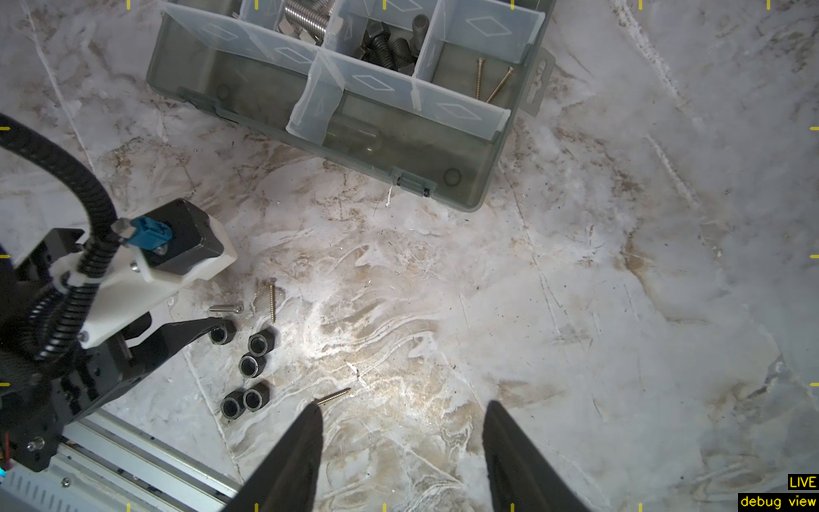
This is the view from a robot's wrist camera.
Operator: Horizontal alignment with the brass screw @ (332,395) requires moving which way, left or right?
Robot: Left!
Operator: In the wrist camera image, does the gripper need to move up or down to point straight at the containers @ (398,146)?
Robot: Up from the camera's view.
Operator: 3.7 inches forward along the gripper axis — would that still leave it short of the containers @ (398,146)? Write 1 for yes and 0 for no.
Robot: 1
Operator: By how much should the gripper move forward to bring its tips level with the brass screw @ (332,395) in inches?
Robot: Close to 5.0 inches.
